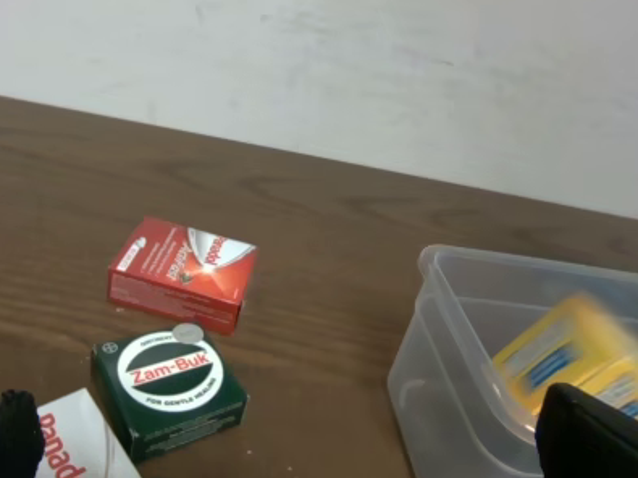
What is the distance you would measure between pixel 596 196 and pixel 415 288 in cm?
38.7

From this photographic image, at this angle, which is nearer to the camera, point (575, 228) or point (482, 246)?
point (482, 246)

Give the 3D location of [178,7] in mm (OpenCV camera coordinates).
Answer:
(-145, -238, 523)

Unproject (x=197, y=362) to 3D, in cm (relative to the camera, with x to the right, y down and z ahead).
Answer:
(-6.7, 6.8, 28.6)

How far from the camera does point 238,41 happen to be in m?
0.548

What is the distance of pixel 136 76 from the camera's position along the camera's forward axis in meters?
0.555

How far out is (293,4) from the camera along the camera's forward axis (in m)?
0.535

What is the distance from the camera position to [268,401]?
1.016ft

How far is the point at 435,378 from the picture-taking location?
28.2 cm

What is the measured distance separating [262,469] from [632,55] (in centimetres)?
60.0

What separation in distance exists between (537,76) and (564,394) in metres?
0.590

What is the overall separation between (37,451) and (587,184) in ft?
2.381

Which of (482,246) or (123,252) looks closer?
(123,252)

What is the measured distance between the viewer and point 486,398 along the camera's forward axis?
235mm

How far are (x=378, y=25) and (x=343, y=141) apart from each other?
0.134 metres

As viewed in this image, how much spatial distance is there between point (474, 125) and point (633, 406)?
427mm

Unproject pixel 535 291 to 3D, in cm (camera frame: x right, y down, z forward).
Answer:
(13.8, 3.4, 34.8)

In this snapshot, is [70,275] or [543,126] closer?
[70,275]

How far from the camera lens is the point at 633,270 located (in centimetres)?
59.6

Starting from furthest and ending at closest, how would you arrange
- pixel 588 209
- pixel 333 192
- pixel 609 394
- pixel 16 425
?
pixel 588 209, pixel 333 192, pixel 609 394, pixel 16 425

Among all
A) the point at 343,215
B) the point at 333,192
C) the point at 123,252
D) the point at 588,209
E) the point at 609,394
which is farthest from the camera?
the point at 588,209

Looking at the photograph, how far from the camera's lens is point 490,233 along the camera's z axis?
579 millimetres

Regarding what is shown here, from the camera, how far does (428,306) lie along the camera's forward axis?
0.290 metres
